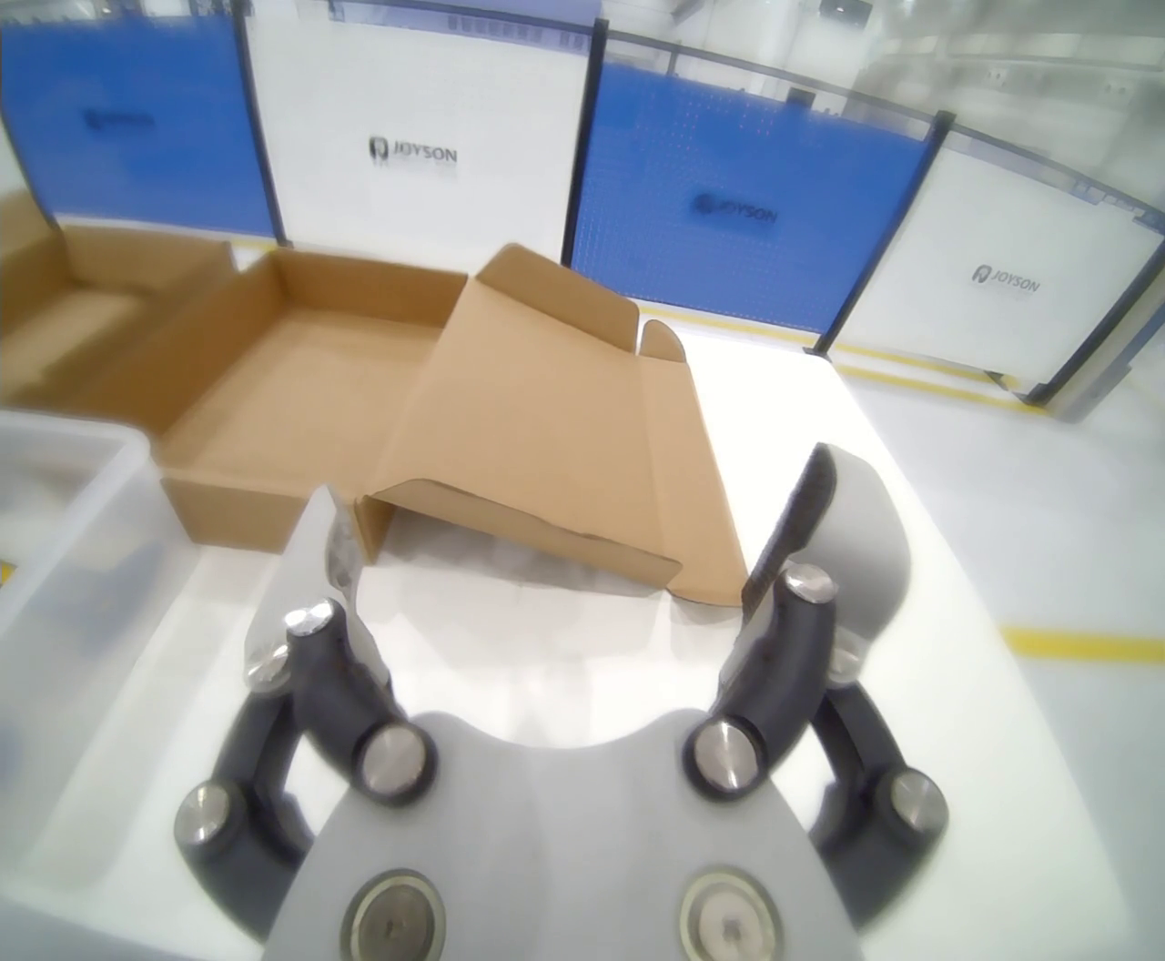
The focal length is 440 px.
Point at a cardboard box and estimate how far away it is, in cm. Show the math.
Pixel: (499, 401)
Edges: (114, 364), (705, 435)
Span in pixels = √((705 − 114)² + (435 − 364)²) = 595 px
Physical span ≈ 48.9 cm
Distance = focal length × physical span ÷ span in pixels = 440 × 48.9 ÷ 595 = 36.2 cm
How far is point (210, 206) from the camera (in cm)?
214.1
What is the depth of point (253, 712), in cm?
7.4
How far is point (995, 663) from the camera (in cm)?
30.7
